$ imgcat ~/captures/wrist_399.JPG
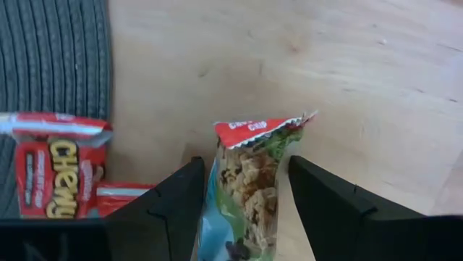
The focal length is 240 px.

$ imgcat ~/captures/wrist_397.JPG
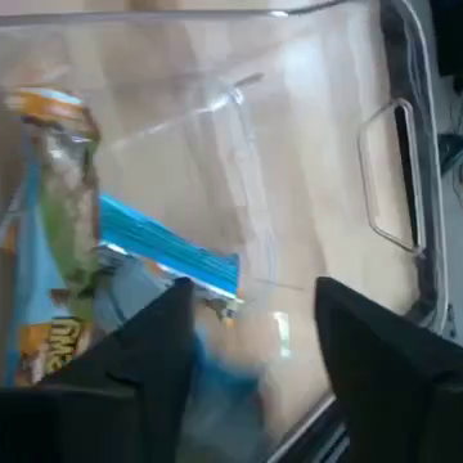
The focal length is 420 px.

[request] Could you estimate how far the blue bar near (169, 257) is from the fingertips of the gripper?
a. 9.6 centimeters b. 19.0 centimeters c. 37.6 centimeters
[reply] a
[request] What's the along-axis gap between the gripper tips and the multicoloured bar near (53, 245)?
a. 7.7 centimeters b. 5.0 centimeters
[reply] b
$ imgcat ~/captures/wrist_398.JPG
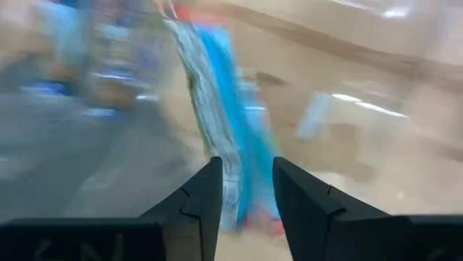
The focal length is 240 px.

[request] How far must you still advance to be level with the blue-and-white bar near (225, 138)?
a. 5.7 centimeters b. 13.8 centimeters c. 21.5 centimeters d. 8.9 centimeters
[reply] d
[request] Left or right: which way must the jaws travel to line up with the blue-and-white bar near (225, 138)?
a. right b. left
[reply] b
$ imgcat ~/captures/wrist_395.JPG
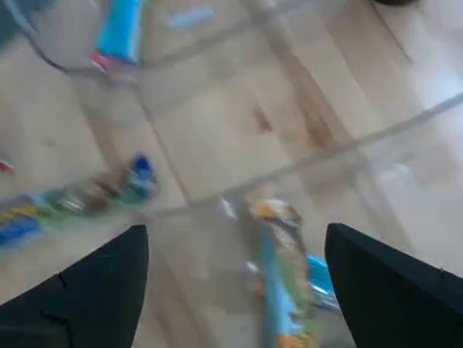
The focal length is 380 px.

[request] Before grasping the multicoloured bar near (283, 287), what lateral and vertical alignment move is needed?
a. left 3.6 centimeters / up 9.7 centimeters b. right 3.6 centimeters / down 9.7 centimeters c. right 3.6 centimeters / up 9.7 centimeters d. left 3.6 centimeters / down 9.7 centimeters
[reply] b
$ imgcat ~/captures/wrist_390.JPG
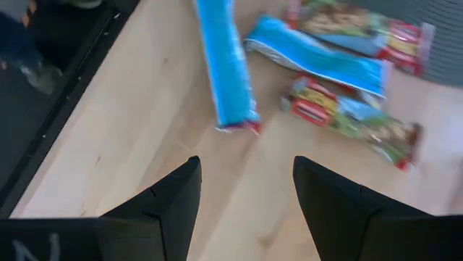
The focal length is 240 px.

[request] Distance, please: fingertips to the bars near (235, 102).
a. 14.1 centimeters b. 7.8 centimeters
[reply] b
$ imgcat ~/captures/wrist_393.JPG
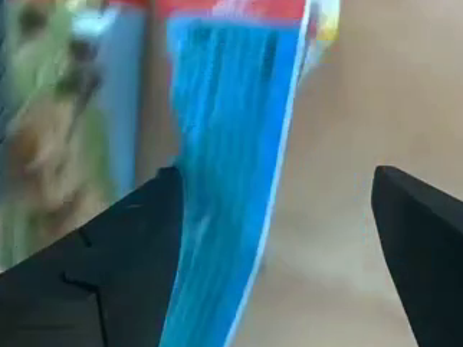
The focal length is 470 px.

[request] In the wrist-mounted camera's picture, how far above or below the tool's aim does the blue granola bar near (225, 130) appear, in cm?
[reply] up 1.4 centimeters
